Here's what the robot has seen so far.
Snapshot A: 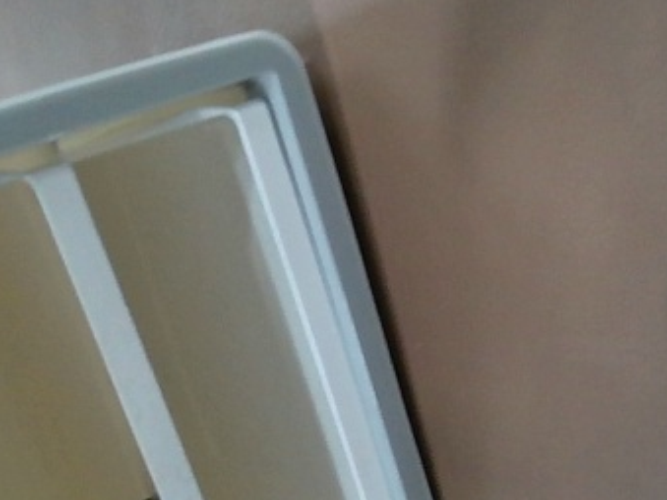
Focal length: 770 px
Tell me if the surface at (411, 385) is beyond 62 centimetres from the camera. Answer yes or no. No.
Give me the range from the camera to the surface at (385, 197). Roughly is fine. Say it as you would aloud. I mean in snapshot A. Twenty-five centimetres.
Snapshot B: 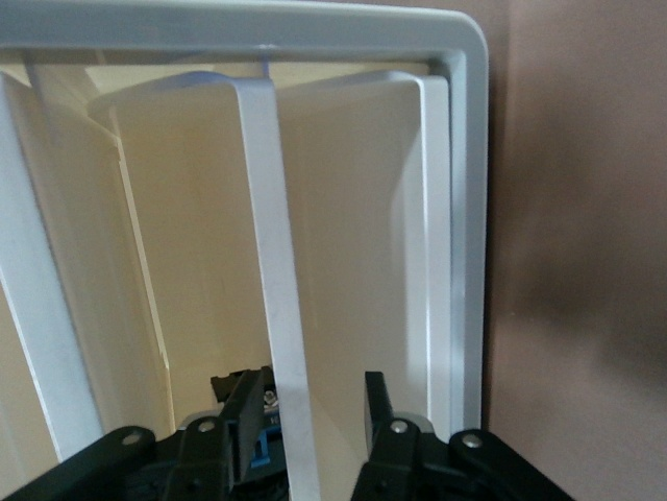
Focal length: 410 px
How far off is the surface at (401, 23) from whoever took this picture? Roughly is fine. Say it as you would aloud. Thirteen centimetres.
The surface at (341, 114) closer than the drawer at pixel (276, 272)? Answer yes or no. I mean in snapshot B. No.
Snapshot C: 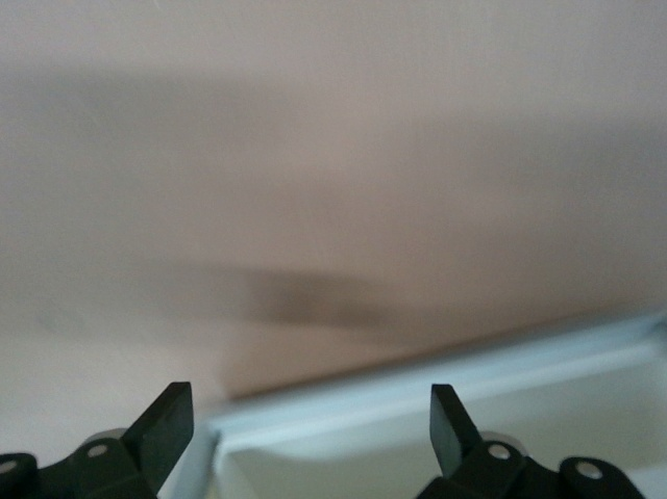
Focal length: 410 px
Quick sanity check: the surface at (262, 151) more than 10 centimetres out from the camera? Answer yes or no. Yes.
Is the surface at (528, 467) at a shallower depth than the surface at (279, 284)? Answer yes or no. Yes.
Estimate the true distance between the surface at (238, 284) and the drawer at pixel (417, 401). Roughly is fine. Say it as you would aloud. Twelve centimetres.
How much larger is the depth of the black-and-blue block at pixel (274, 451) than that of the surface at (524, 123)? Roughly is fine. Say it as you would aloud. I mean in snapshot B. Four centimetres.
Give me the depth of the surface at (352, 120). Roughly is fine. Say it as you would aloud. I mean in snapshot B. Twenty centimetres.
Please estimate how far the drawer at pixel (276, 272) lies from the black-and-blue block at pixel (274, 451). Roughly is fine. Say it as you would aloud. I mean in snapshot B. Nine centimetres.
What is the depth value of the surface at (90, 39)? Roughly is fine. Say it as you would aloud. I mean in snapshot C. Seventeen centimetres.
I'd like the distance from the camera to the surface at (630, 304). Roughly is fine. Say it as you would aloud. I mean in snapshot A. Nineteen centimetres.
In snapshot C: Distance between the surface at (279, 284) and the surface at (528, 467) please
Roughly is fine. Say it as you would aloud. Fifteen centimetres.
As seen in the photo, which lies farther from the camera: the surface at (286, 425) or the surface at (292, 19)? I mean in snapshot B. The surface at (286, 425).
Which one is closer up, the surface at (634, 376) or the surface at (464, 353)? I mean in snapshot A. The surface at (634, 376).
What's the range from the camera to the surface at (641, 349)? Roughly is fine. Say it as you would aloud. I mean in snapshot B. Twelve centimetres.
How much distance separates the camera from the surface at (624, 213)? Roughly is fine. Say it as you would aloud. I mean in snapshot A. Eighteen centimetres.
